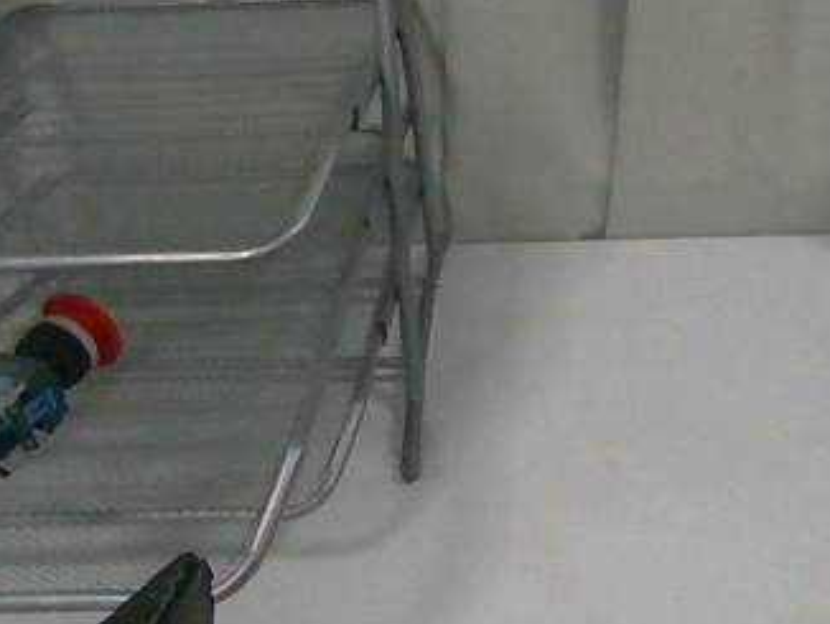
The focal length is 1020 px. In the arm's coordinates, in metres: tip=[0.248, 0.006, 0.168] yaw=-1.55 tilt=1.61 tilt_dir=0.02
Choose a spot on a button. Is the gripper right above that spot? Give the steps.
Button: at (11, 385)
Spot straight below the gripper: below the image
Gap right in the image ≈ -0.216 m
Gap up in the image ≈ 0.281 m
Image right, in the arm's axes = (cos(yaw), sin(yaw)) = (cos(-1.55), sin(-1.55)) = (0.021, -1.000)
Image up, in the arm's axes = (-sin(yaw), cos(yaw)) = (1.000, 0.021)
Move = gap right × image right + gap up × image up = -0.216 × (0.021, -1.000) + 0.281 × (1.000, 0.021) = (0.276, 0.222) m
Goal = tip + move = (0.248, 0.006) + (0.276, 0.222) = (0.524, 0.228) m
Length of the move = √(0.276² + 0.222²) = 0.354 m
Lined up (within 0.02 m)? 0.354 ≥ 0.02, so no
